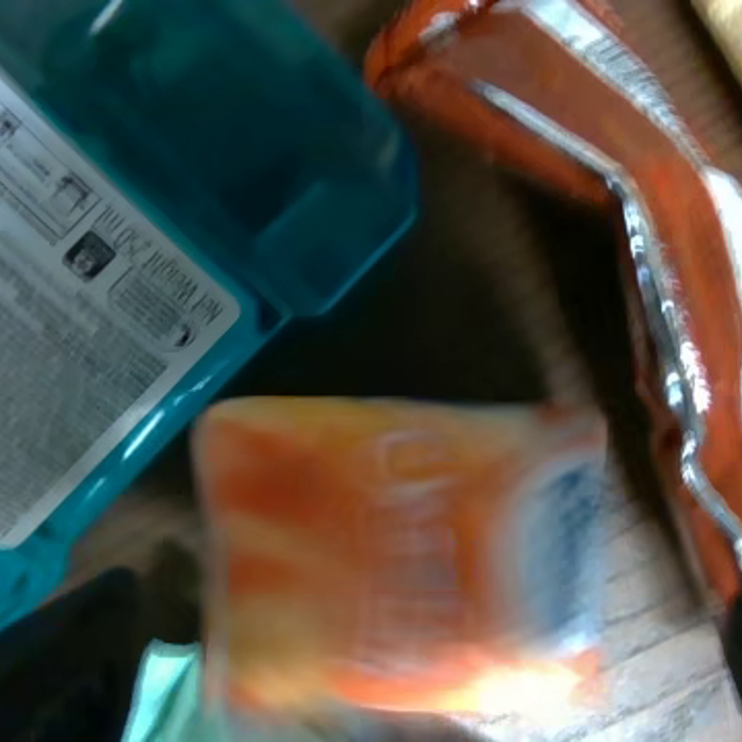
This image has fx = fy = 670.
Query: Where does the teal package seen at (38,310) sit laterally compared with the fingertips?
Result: Left 6.0 cm.
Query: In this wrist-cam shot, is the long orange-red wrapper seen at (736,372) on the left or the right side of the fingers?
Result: Right.
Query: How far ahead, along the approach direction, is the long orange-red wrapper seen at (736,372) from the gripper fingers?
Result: 3.4 cm.
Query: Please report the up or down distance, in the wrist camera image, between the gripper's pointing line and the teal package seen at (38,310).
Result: Up 3.6 cm.
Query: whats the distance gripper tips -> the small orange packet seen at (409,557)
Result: 1.5 cm.
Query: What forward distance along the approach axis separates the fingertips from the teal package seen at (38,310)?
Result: 2.5 cm.
